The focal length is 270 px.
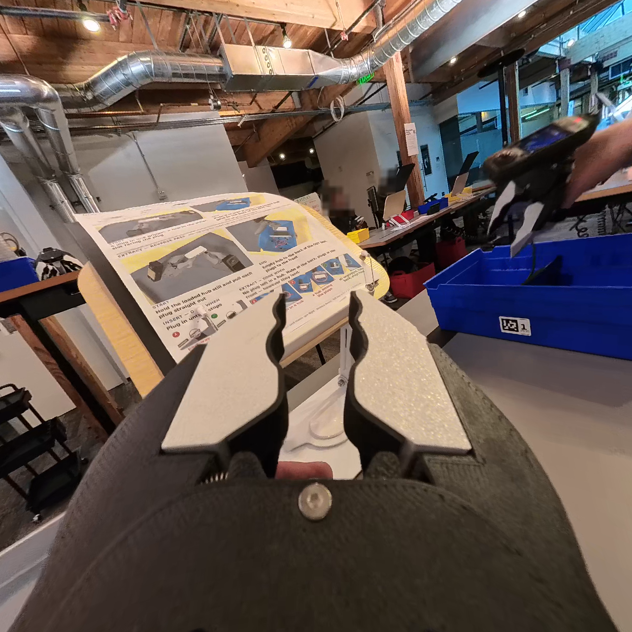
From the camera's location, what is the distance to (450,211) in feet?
9.256

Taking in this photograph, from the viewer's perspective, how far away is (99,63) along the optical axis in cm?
284.4

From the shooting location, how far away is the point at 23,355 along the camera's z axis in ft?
9.109

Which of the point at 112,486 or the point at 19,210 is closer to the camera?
the point at 112,486

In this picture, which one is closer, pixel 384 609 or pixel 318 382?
pixel 384 609

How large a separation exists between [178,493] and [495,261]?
2.249ft

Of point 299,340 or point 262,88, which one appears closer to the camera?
point 299,340

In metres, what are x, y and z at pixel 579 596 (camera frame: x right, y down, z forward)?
(0.041, 0.044, 0.041)

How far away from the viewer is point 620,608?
0.167 meters

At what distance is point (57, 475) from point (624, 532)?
262.0 centimetres

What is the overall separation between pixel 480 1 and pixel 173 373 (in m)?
5.062

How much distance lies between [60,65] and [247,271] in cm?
417.2

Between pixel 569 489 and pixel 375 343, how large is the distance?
0.281m

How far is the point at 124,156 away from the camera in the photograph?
358.8 centimetres

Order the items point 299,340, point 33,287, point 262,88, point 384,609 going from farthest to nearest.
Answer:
point 262,88
point 33,287
point 299,340
point 384,609

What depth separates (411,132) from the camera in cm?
404.8

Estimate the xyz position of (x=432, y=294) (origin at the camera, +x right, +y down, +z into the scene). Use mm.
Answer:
(221, -40, 500)

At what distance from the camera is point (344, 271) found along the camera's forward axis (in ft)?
1.204

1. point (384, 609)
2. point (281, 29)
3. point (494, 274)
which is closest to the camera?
point (384, 609)

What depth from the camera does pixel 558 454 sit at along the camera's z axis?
0.258 meters

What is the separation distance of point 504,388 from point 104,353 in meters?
3.925

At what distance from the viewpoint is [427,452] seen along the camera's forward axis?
0.199 feet

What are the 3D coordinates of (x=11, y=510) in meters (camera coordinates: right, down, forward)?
(-1.979, 1.264, 1.754)
